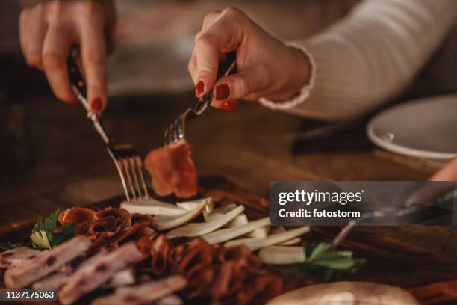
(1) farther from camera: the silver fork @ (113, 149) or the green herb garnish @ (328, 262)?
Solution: The silver fork.
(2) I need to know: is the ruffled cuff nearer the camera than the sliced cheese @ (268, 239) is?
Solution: No.
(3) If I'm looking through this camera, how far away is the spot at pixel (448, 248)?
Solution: About 31.8 inches.
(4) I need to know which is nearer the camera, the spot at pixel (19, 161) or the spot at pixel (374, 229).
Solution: The spot at pixel (374, 229).
